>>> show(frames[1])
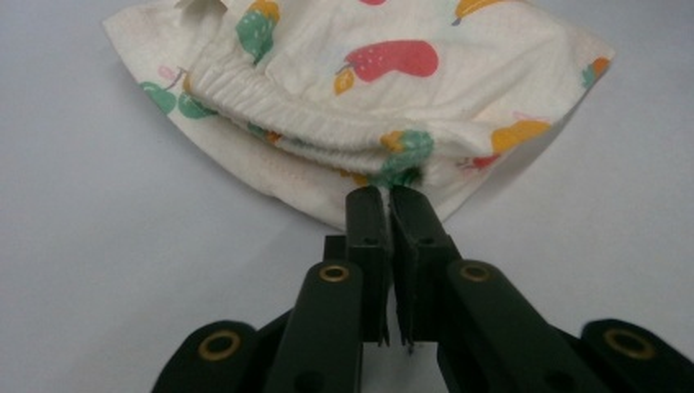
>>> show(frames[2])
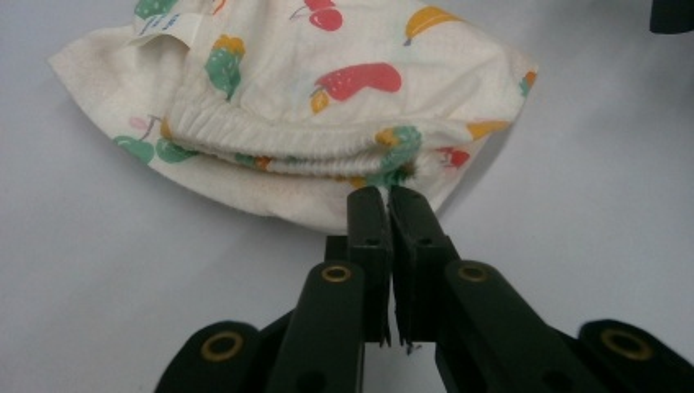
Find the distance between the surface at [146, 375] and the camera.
10.7 cm
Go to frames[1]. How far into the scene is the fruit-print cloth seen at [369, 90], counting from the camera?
10.8 cm
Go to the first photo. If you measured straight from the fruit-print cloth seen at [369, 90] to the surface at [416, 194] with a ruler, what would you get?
3.7 cm
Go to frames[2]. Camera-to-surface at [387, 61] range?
15.0 cm
